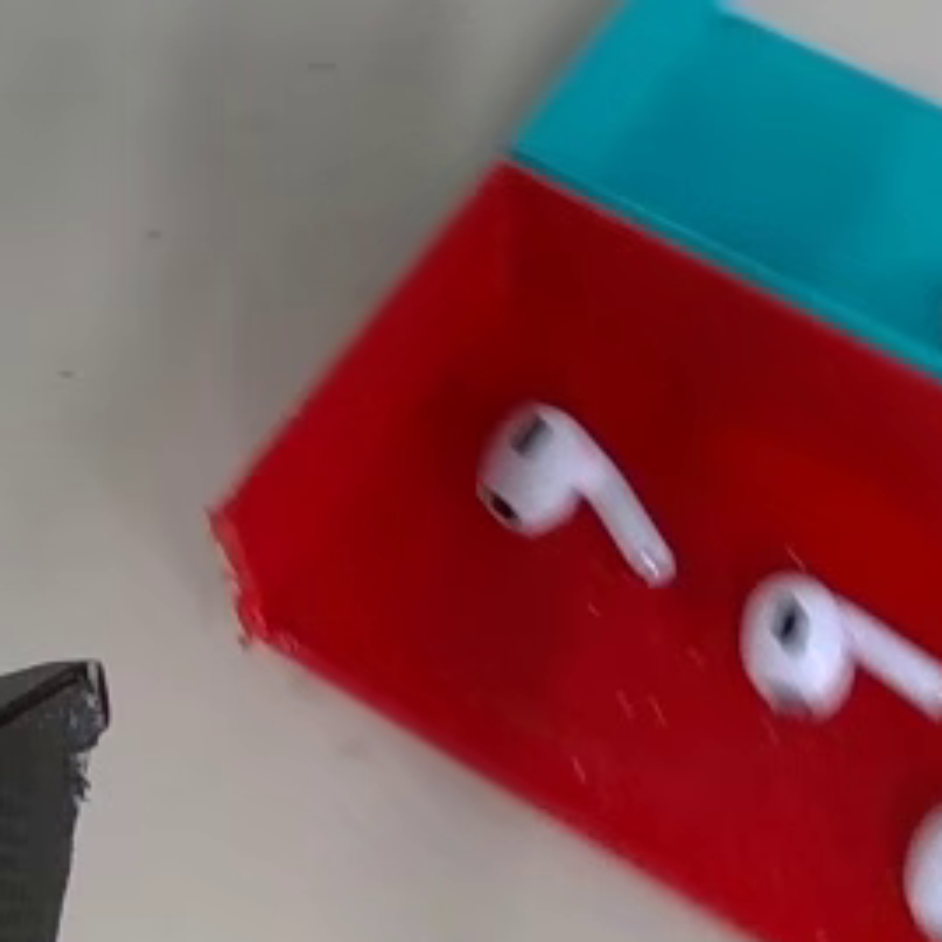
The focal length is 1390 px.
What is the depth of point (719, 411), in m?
0.22
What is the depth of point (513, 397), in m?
0.22
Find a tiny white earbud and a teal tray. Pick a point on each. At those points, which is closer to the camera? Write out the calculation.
Tiny white earbud: at (544, 467), depth ~ 20.7 cm
Teal tray: at (894, 166), depth ~ 24.4 cm
Depths: 20.7 < 24.4
Answer: tiny white earbud
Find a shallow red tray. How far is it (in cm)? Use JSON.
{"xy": [779, 446], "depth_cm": 22.0}
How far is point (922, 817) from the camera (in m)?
0.20
